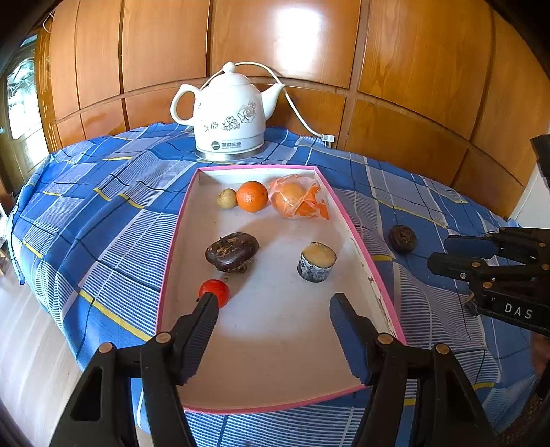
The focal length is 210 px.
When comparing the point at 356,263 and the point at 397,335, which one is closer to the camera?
the point at 397,335

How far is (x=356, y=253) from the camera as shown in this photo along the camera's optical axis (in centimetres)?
21.2

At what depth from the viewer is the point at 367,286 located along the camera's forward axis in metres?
0.189

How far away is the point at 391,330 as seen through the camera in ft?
0.480

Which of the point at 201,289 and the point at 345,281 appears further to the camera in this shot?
the point at 345,281

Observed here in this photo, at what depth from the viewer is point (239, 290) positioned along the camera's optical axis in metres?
0.190

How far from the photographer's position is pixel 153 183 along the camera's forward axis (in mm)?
316

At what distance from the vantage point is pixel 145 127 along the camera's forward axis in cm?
55.5

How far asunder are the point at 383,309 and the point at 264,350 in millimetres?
108

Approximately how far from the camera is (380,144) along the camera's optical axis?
1.548ft

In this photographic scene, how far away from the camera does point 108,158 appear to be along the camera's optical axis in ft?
1.356

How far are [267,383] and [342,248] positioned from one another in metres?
0.165

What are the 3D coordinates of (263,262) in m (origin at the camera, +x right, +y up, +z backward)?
(-0.010, -0.023, -0.214)

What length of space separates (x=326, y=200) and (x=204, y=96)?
296 mm

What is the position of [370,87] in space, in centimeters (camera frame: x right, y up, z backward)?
(23.7, 37.2, -37.4)

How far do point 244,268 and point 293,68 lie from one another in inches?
19.29

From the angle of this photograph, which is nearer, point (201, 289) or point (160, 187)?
point (201, 289)
